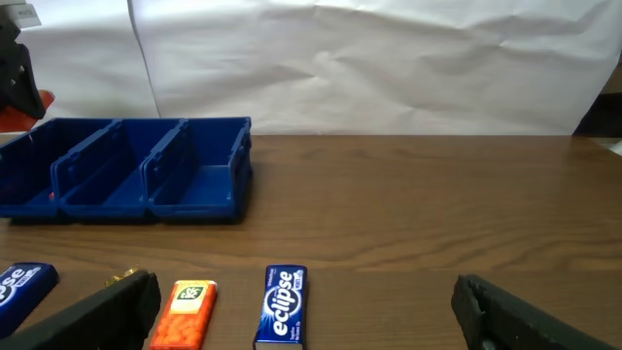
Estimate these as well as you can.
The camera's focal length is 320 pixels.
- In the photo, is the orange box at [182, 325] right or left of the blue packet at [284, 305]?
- Left.
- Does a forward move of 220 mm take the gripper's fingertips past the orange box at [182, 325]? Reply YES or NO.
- YES.
